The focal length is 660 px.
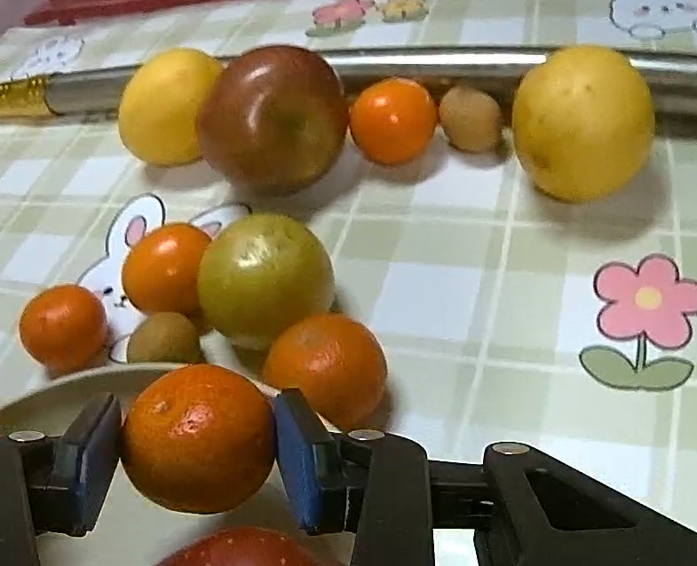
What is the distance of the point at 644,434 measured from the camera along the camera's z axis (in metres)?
0.183

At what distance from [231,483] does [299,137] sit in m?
0.168

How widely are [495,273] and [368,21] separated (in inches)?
8.62

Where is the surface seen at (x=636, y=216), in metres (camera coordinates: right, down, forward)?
(0.111, -0.024, 0.236)

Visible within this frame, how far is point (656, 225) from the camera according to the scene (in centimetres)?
23.1

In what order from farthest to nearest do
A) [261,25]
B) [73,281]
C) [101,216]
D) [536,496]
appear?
[261,25] → [101,216] → [73,281] → [536,496]

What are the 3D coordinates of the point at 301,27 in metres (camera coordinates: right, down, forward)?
(-0.025, -0.162, 0.403)

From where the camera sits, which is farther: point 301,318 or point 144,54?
point 144,54

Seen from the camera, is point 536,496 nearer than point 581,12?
Yes

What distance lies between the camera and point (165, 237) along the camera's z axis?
0.800 feet

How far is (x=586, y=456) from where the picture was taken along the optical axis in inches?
7.24

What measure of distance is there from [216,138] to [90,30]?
33.3 cm

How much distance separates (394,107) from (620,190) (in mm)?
99

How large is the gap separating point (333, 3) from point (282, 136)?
0.206 meters

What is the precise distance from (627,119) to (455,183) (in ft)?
0.269

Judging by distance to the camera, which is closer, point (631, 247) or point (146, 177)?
point (631, 247)

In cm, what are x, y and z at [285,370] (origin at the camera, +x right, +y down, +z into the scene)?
(-1.8, 2.6, 19.6)

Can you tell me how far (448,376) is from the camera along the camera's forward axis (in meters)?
0.214

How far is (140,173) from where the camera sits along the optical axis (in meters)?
0.331

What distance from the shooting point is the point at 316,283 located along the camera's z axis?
0.218 metres

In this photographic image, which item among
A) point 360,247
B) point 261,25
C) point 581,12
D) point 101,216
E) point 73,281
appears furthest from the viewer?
point 261,25

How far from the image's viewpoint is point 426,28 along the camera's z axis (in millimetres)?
365

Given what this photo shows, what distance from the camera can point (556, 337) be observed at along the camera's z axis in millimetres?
213
